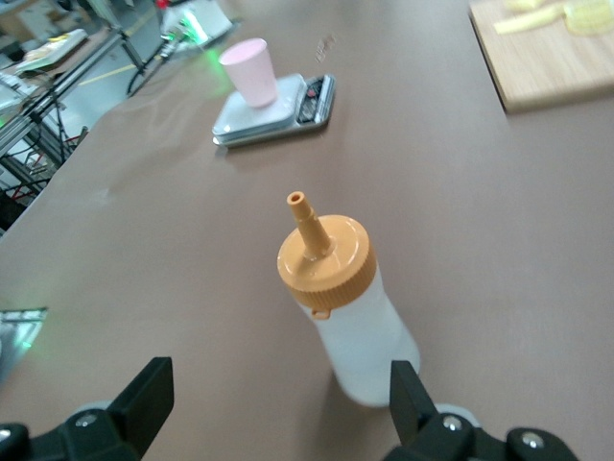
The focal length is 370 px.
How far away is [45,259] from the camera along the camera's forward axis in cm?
59.7

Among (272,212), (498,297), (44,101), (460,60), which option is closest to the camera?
(498,297)

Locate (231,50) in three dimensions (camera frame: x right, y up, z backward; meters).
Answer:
(-0.124, 0.290, -0.589)

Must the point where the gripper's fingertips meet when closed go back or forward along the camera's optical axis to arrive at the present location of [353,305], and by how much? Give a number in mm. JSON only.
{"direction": "forward", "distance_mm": 35}

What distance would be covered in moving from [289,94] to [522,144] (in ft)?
1.192

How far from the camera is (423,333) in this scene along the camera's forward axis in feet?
1.030

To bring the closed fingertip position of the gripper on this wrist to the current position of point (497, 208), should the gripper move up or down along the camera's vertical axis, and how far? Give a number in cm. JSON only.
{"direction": "up", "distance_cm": 8.3}

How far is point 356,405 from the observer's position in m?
0.294

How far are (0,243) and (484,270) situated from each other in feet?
2.675

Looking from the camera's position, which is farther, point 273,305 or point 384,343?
point 273,305

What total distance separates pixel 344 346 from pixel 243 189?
0.360 m

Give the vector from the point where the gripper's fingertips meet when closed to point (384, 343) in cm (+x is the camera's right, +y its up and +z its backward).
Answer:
(5.9, -1.2, -7.6)

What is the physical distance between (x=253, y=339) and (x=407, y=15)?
0.721 metres

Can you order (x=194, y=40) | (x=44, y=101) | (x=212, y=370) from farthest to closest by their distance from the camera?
(x=44, y=101)
(x=194, y=40)
(x=212, y=370)

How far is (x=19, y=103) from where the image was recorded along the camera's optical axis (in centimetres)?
142.4

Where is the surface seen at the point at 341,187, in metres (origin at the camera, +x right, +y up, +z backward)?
(0.040, 0.056, -0.472)

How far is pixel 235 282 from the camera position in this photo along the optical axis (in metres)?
0.426

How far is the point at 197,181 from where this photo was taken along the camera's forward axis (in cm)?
59.9

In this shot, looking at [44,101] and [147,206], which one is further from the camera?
[44,101]

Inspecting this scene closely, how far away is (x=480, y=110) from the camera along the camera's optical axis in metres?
0.481

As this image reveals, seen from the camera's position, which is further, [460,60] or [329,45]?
[329,45]

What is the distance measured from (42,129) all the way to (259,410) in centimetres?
162.4

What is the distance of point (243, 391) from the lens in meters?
0.334

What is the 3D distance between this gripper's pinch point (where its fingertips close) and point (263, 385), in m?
0.187

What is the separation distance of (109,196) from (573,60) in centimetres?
73.7

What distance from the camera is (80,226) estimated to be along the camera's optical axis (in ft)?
2.073

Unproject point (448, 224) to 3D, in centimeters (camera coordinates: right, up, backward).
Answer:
(14.2, 0.8, -38.0)
